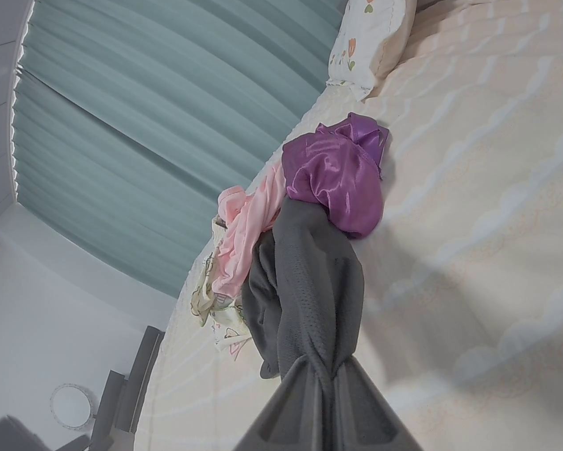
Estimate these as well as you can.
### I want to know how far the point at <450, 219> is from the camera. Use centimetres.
14.6 centimetres

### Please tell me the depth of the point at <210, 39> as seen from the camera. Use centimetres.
117.0 centimetres

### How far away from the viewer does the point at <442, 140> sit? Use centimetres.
19.1 centimetres

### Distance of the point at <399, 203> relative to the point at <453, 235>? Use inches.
2.9 inches

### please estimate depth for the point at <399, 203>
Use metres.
0.206 metres

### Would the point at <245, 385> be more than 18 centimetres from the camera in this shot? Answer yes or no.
yes

